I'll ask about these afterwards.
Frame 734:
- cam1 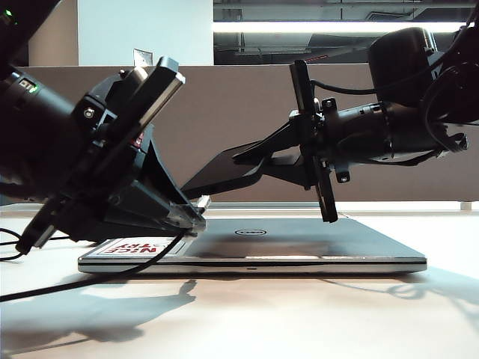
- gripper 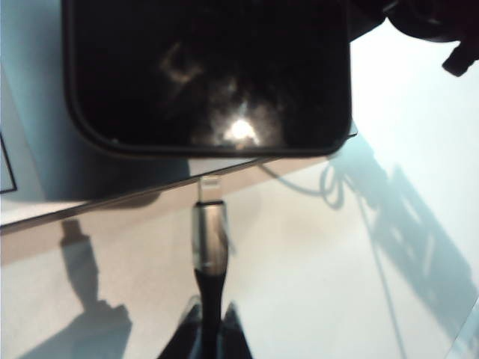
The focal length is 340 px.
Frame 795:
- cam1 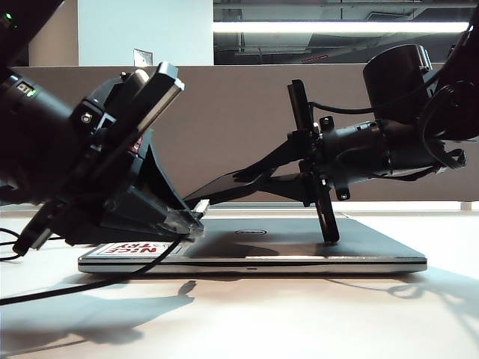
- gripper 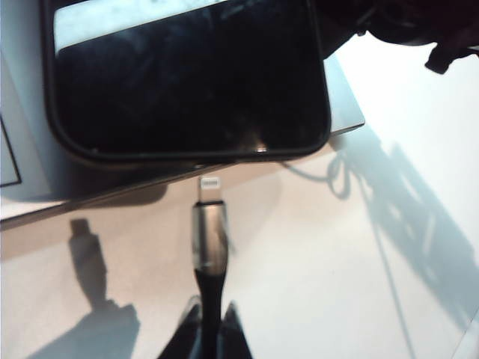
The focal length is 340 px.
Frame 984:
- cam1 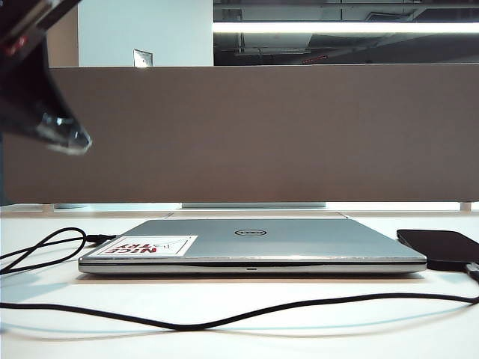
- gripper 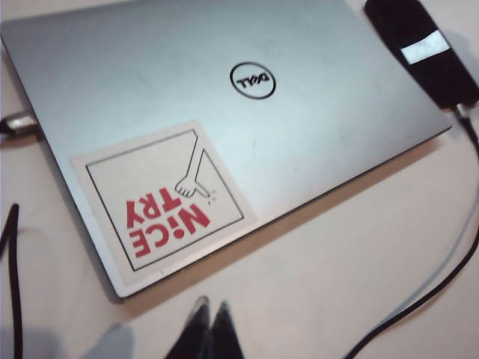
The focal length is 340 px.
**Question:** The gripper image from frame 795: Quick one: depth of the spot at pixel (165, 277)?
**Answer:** Looks like 6.0 inches.

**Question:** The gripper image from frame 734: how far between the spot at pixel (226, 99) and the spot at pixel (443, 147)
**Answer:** ~16.8 inches

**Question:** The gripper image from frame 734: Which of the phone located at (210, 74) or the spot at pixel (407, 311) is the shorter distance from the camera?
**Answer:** The phone located at (210, 74) is closer to the camera.

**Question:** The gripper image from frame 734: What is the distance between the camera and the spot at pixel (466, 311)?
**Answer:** Somewhere near 12.8 inches.

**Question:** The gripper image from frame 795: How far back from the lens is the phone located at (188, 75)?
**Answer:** Maybe 3.6 inches.

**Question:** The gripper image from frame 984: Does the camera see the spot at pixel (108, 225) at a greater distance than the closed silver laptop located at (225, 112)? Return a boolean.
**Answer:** false

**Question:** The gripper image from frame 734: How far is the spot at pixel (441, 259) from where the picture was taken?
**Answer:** Approximately 12.9 inches.

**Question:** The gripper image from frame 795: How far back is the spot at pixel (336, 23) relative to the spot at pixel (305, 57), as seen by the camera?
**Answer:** Estimated 1.5 inches.

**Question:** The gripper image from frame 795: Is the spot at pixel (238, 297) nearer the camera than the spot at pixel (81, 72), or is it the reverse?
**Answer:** The spot at pixel (81, 72), it seems.

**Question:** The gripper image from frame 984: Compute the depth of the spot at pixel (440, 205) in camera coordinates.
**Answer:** 11.9 inches.

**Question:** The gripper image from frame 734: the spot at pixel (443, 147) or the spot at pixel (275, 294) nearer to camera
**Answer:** Should be the spot at pixel (275, 294).

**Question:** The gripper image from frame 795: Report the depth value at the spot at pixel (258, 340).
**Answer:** 6.7 inches from the camera.

